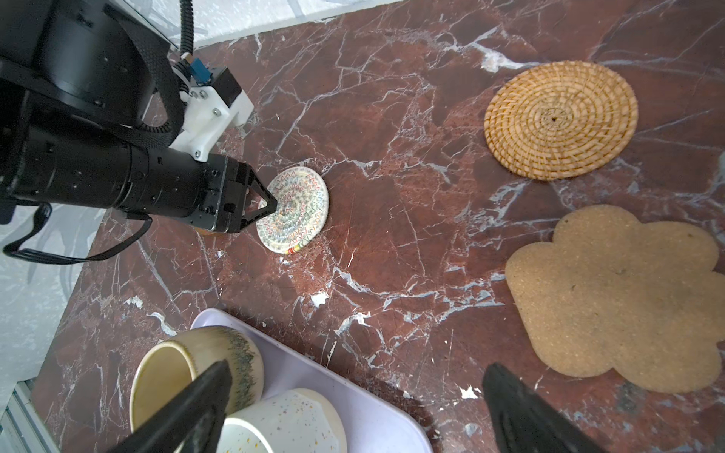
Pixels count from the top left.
Along the gripper's pointing direction, the white speckled cup at [293, 422] lies ahead of the fingertips by five centimetres.
Relative to my fingers, the beige cup at [175, 362] is on my left.
For the arm to point straight at the white speckled cup at [293, 422], its up/down shift in the gripper's own frame is eleven centimetres down.
The off-center distance of the white speckled cup at [293, 422] from the gripper centerline is four centimetres left.
